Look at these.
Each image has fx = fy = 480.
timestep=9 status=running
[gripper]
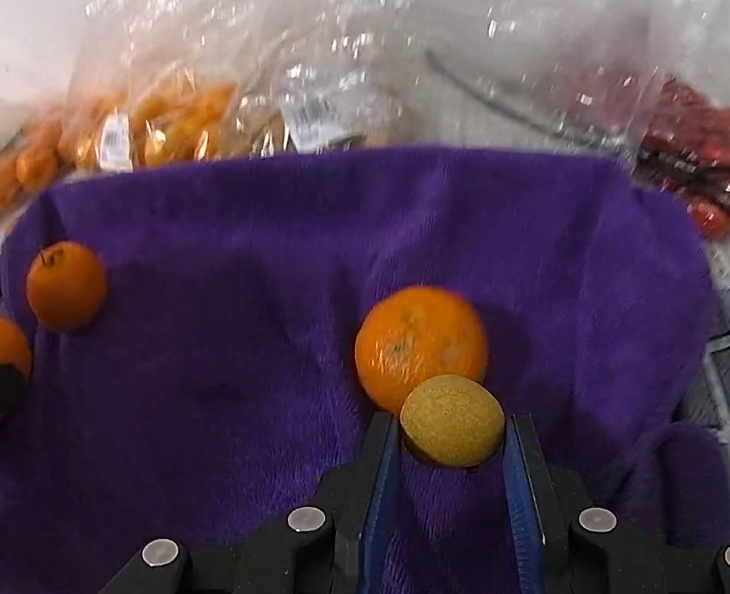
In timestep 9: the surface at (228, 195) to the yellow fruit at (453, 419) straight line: 6 in
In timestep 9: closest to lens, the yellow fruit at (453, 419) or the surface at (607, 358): The yellow fruit at (453, 419)
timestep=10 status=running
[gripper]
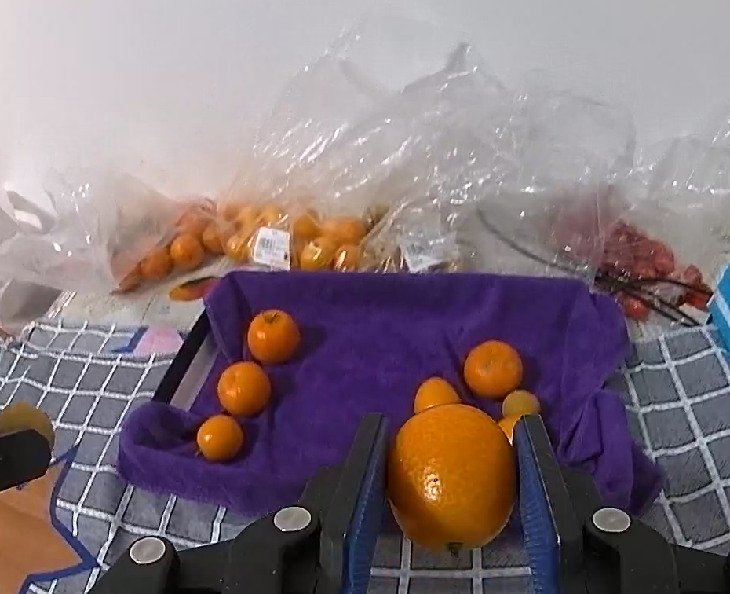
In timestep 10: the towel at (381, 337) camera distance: 16 in
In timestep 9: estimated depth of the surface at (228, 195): 9 in
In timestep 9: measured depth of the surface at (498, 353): 6 in
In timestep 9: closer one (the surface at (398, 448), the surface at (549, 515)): The surface at (549, 515)
